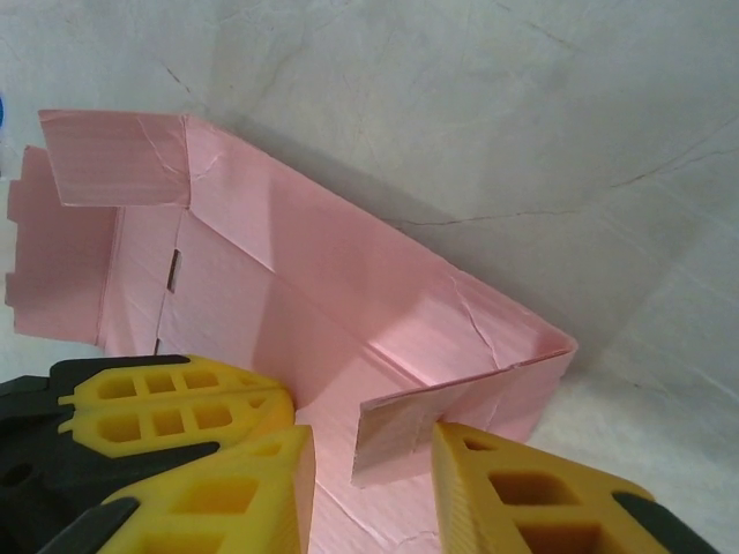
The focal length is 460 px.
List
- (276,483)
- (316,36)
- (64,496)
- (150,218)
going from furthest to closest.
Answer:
(150,218) > (316,36) > (64,496) > (276,483)

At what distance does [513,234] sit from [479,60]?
0.141ft

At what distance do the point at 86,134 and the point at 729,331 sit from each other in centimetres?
18.7

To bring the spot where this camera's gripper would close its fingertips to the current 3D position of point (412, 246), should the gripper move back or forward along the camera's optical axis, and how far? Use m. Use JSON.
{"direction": "forward", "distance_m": 0.032}

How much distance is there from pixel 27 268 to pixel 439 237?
200 mm

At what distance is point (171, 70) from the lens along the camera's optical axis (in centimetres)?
17.7

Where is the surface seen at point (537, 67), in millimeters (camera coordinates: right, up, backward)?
(39, 48, -102)

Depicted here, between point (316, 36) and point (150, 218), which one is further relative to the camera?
point (150, 218)

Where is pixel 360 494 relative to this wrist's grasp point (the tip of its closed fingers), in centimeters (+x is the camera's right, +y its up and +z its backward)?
(-0.3, -3.6, -5.5)

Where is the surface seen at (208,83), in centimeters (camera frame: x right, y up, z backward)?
(-5.7, 7.2, -16.6)

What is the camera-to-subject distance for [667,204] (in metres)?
0.091

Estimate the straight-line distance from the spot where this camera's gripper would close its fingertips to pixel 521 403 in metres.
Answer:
0.037

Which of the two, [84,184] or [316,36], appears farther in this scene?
[84,184]

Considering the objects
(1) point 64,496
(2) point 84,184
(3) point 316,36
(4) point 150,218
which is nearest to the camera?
(1) point 64,496

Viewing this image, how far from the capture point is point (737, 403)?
0.291ft

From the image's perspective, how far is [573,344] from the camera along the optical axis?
0.104 m

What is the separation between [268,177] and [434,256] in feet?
0.216

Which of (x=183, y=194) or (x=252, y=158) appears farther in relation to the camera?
(x=183, y=194)

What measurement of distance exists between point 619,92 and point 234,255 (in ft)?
0.425

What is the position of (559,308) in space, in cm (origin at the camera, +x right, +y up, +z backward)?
(4.6, -0.7, -10.6)

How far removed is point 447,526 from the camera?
0.078 metres

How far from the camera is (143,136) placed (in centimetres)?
16.1

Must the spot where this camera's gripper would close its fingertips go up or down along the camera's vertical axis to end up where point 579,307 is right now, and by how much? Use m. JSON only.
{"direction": "up", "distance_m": 0.028}

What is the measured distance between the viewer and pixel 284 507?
0.066 meters

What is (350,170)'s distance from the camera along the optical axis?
135 millimetres

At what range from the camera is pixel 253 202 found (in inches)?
6.24

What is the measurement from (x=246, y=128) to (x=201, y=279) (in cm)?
6.3
